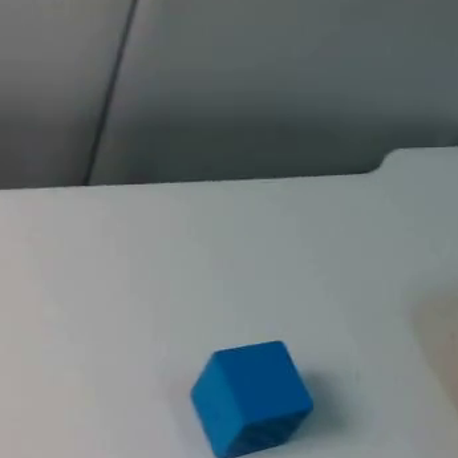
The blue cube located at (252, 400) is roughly 0.068 metres across.
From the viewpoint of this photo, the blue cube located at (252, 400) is 0.482 metres away.
